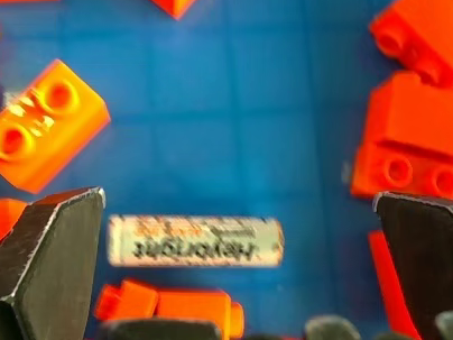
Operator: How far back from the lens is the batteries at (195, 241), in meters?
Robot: 0.120 m
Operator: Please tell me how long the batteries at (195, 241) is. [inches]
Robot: 1.9 in
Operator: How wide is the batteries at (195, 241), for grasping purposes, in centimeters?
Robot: 1.4 cm
